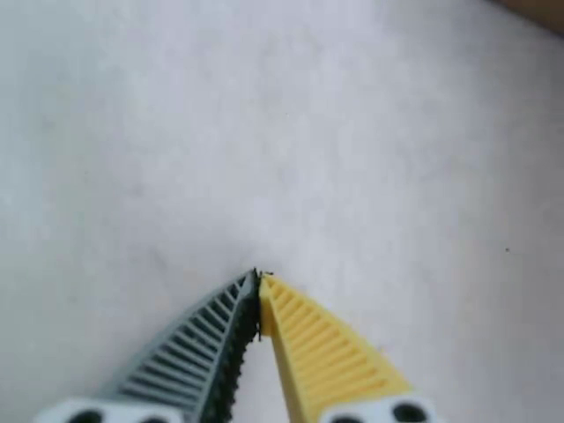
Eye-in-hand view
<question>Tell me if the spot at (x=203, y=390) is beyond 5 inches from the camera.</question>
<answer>No.</answer>
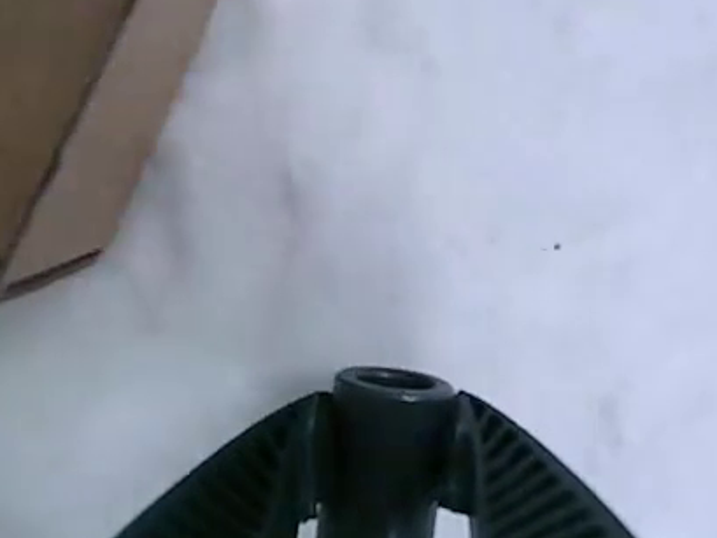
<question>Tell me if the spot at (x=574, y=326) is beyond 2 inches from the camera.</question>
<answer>Yes.</answer>
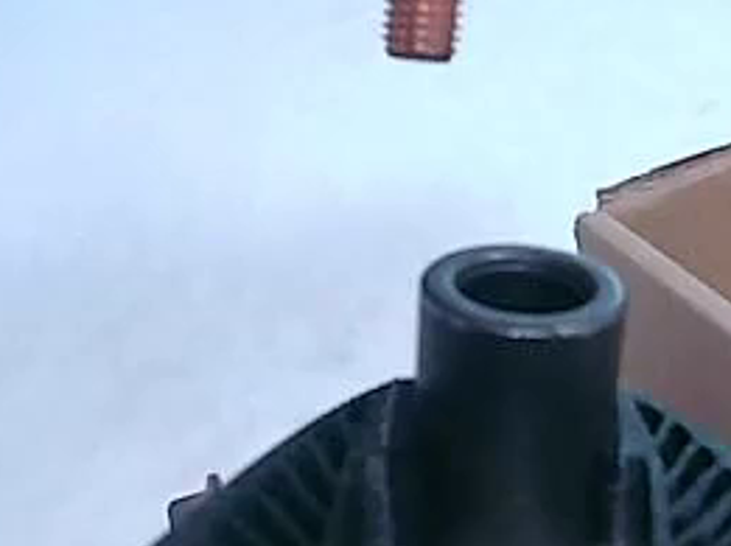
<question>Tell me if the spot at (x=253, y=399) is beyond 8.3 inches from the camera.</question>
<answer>Yes.</answer>
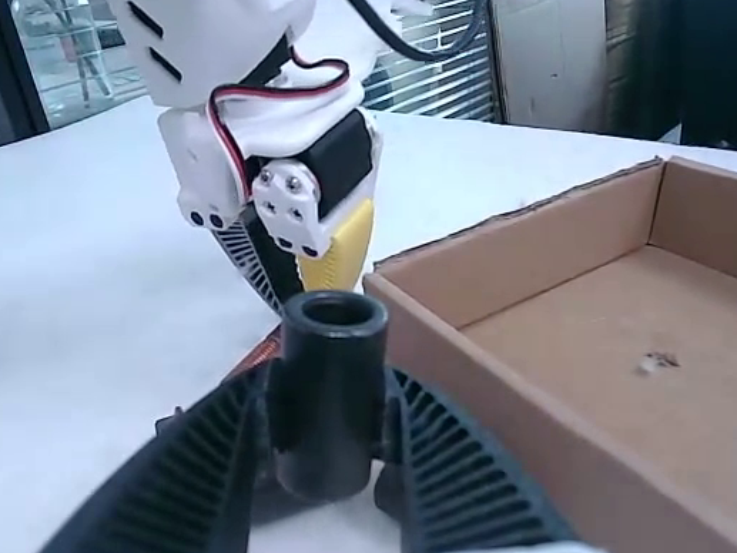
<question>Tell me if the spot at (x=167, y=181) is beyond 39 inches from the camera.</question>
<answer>No.</answer>
